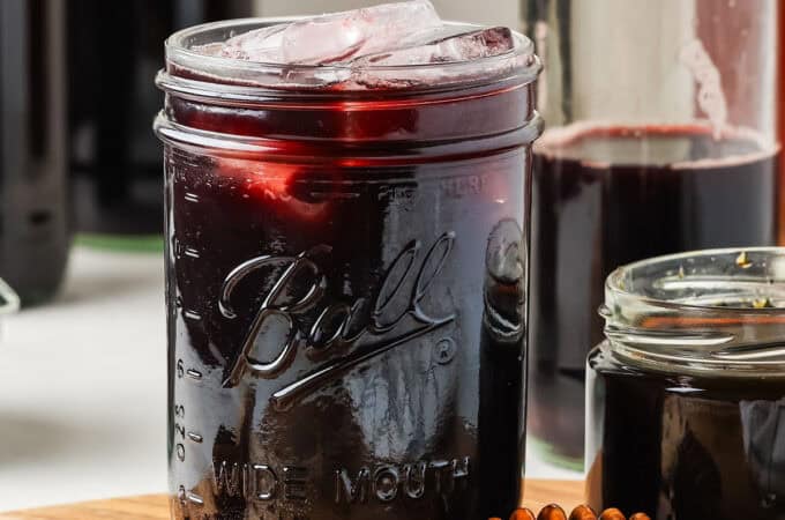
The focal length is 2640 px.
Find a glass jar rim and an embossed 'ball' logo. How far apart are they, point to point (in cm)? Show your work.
Glass jar rim: at (333, 75), depth ≈ 58.0 cm
Embossed 'ball' logo: at (335, 318), depth ≈ 59.0 cm
Difference in the image plane ≈ 5.3 cm
Depth difference = 59.0 - 58.0 = 1.0 cm
Straight-line distance = √(difference in the image plane² + depth difference²) = √(5.3² + 1.0²) = 5.4 cm
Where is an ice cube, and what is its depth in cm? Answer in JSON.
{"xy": [445, 46], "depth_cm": 59.7}
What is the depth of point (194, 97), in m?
0.60
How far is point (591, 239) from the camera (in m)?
0.75
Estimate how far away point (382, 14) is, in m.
0.61
